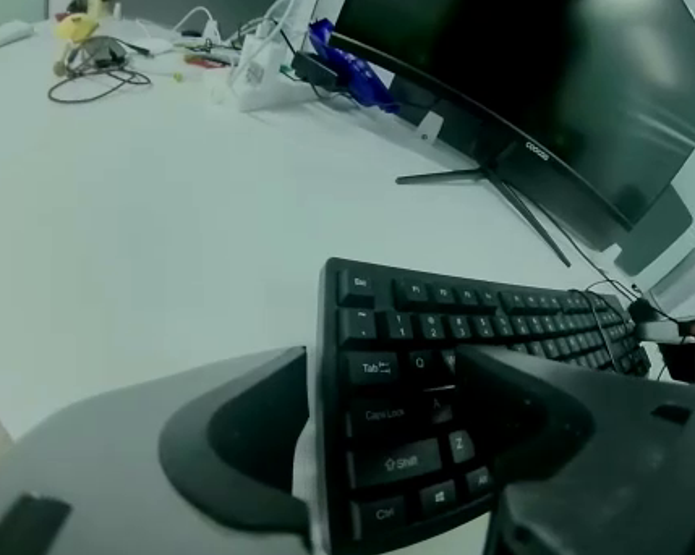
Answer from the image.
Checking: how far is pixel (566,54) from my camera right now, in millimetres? about 140 millimetres
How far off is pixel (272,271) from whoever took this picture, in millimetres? about 163 millimetres
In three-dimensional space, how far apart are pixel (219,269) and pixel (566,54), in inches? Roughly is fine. about 16 inches
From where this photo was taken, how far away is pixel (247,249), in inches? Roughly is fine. about 6 inches
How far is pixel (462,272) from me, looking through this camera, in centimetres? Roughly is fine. about 22 centimetres
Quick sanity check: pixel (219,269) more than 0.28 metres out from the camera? no
